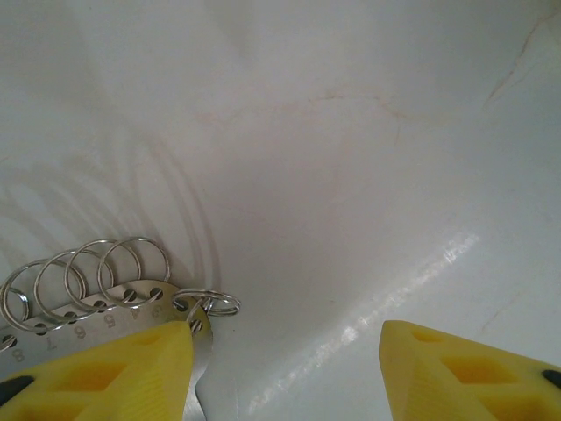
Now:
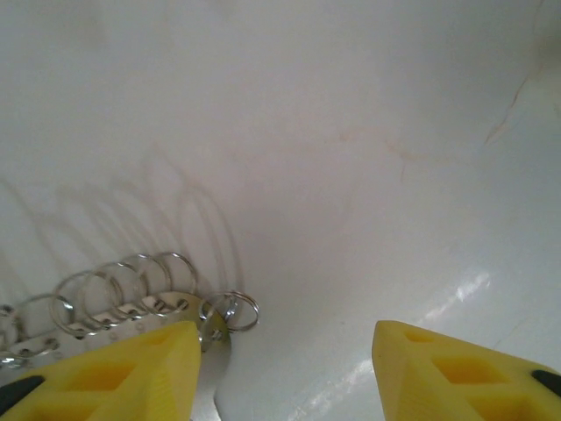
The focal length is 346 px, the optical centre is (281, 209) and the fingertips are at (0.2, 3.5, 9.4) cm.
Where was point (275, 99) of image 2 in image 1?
[252, 51]
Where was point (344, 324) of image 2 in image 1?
[333, 303]
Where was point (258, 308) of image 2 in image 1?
[239, 294]
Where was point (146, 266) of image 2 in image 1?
[112, 252]
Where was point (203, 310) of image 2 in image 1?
[179, 299]
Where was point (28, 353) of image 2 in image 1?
out of view
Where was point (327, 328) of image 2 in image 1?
[315, 308]
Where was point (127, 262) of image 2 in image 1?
[90, 249]
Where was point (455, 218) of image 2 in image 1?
[455, 184]
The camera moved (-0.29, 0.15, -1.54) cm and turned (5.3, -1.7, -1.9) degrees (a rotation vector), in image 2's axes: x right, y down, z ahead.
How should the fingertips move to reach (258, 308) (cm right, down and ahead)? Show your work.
Same point in image 1: (239, 294)
Lens distortion: small
Without the rotation = (239, 294) rotated by (-5.3, 1.7, 1.9) degrees = (245, 327)
Shift in y = 327 - 308 = 19 px
Pixels from centre = 327 - 209 = 118 px
Depth = (focal length * move down - pixels from centre * move ahead) / shift = (346 * 0.15 - 118 * (-1.54)) / 19 = (51.9 - (-181.72)) / 19 = 233.62 / 19 = 12.3 cm
Right of the camera = (x - centre x) * depth / focal length = (258 - 281) * 12.3 / 346 = -0.8 cm
Down from the camera = (y - centre y) * depth / focal length = (308 - 209) * 12.3 / 346 = 3.5 cm
From the fingertips = (right, down, depth) - fingertips = (-0.8, 3.5, 12.3) - (0.2, 3.5, 9.4) = (-1.0, 0.0, 2.9) cm
Would the fingertips close on that exact spot? no
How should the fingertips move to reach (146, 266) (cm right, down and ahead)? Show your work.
Same point in image 1: (112, 252)
Lens distortion: small
Without the rotation = (112, 252) rotated by (-5.3, 1.7, 1.9) degrees = (120, 279)
Shift in x = 120 - 146 = -26 px
Pixels from centre = 120 - 281 = -161 px
Depth = (focal length * move right - pixels from centre * move ahead) / shift = (346 * (-0.29) - (-161) * (-1.54)) / (-26) = (-100.34 - 247.94) / (-26) = -348.28 / (-26) = 13.4 cm
Right of the camera = (x - centre x) * depth / focal length = (146 - 281) * 13.4 / 346 = -5.2 cm
Down from the camera = (y - centre y) * depth / focal length = (266 - 209) * 13.4 / 346 = 2.2 cm
From the fingertips = (right, down, depth) - fingertips = (-5.2, 2.2, 13.4) - (0.2, 3.5, 9.4) = (-5.4, -1.3, 4.0) cm
Would the fingertips close on that exact spot? no
